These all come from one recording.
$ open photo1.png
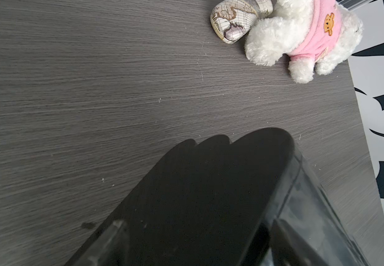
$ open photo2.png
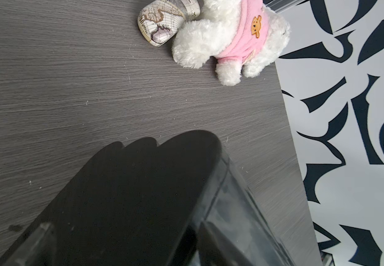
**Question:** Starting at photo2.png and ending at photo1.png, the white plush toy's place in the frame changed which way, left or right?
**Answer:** Right.

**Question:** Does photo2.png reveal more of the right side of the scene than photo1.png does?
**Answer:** Yes.

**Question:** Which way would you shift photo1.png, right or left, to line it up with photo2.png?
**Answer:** Left.

